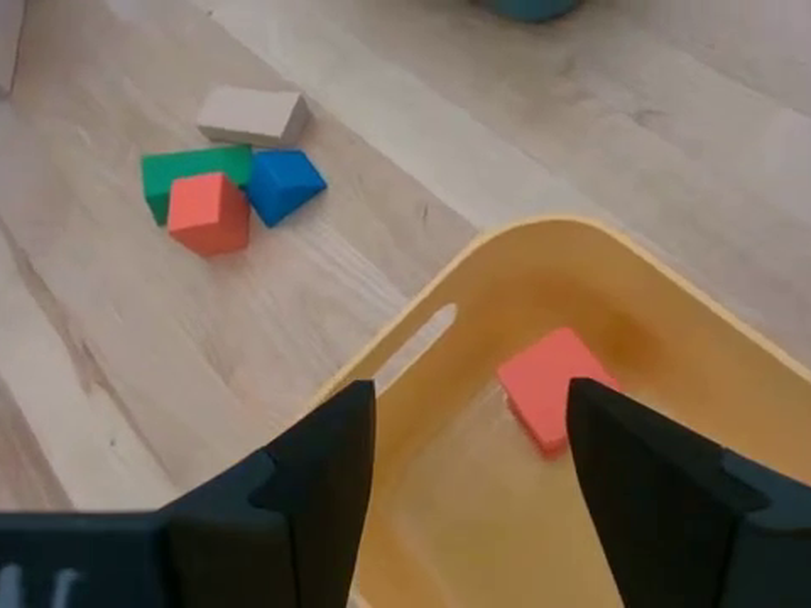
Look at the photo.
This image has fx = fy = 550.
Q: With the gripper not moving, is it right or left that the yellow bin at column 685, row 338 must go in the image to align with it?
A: left
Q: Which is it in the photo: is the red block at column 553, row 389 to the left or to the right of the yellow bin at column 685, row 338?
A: left
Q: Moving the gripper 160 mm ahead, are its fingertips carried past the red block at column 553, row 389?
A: yes
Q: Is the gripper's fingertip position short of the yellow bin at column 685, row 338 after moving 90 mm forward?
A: no
